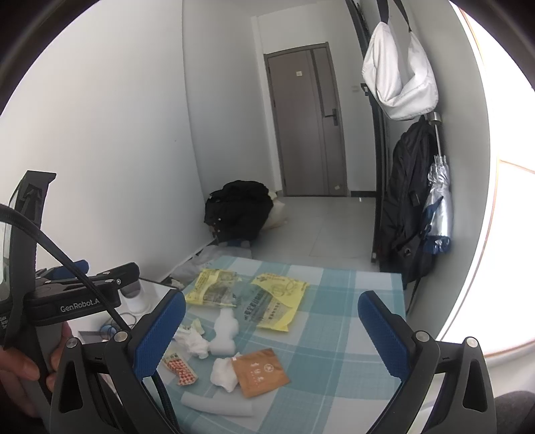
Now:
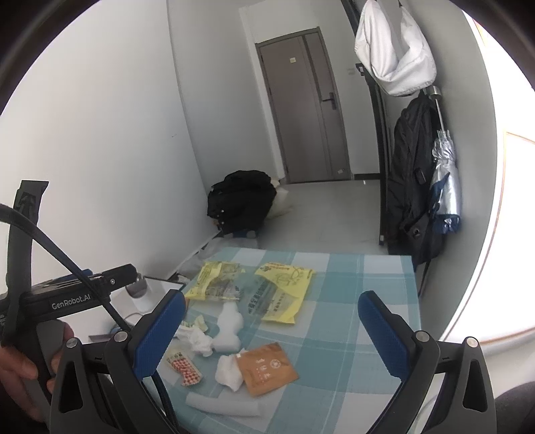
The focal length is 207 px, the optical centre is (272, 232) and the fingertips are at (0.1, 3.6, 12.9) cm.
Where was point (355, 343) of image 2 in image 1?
[344, 352]
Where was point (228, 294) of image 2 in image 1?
[225, 301]
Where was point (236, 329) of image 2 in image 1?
[232, 334]
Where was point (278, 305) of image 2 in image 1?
[273, 313]
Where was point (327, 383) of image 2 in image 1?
[317, 388]
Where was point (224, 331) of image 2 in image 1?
[220, 335]
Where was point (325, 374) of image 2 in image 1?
[315, 379]
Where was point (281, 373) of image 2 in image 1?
[273, 376]
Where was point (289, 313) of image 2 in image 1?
[282, 322]
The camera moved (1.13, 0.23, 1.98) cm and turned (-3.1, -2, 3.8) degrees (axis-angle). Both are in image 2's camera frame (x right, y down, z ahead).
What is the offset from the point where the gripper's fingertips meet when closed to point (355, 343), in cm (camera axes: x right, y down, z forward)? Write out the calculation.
Match in image 1: (344, 352)
Lens distortion: too large to triangulate
Depth by eye ≈ 22.7 cm
Right of the camera ≈ 10.9 cm
Down from the camera ≈ 14.6 cm
Offset = (right, down, depth) − fingertips = (10.9, 14.6, 22.7) − (0.1, 3.6, 12.9) = (10.8, 11.0, 9.8) cm
Between the fingers? no
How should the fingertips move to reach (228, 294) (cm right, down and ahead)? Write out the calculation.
Match in image 1: (225, 301)
Lens distortion: small
Corrected for the turn = (225, 301) rotated by (3.1, 2, -3.8) degrees = (237, 291)
Disparity in x = 237 − 228 = 9 px, too small to triangulate
Depth by eye ≈ 33.2 cm
Right of the camera ≈ -7.5 cm
Down from the camera ≈ 10.5 cm
Offset = (right, down, depth) − fingertips = (-7.5, 10.5, 33.2) − (0.1, 3.6, 12.9) = (-7.6, 6.9, 20.3) cm
Between the fingers? no
